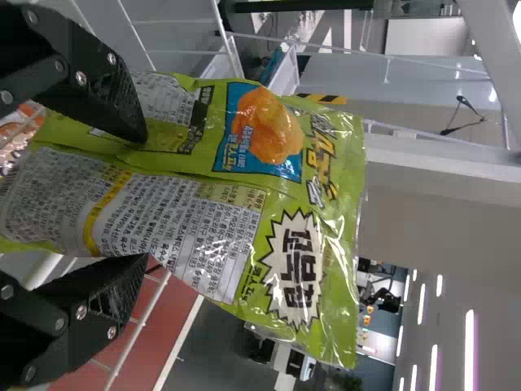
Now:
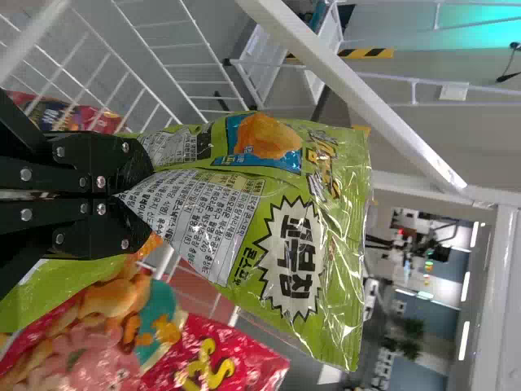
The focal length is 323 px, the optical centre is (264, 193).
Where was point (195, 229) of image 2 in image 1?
moved
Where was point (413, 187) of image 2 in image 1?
[471, 161]
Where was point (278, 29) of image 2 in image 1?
out of view
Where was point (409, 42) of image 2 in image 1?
[361, 93]
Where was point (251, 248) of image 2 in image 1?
moved
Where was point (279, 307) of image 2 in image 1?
moved
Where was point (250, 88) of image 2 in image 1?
hidden
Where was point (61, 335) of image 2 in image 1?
out of view
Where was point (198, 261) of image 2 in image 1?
moved
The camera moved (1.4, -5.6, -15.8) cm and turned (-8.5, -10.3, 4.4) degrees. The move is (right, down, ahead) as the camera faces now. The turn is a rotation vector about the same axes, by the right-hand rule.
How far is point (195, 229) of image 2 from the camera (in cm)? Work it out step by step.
In image 1: it moved, so can't triangulate
Depth by eye ≈ 13.0 cm
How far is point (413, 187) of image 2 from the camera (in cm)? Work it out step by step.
In image 1: (471, 161)
Lens distortion: small
With the camera's turn undone = (471, 161) rotated by (8.5, 10.3, -4.4) degrees = (568, 81)
Disparity in x = 568 − 413 = 155 px
Pixels from centre = 568 − 264 = 304 px
Depth = (focal length × move right − pixels from centre × move ahead) ÷ disparity = (323 × 1.4 − 304 × (-15.8)) ÷ 155 = (452.2 − (-4803.2)) ÷ 155 = 5255.4 ÷ 155 = 33.9 cm
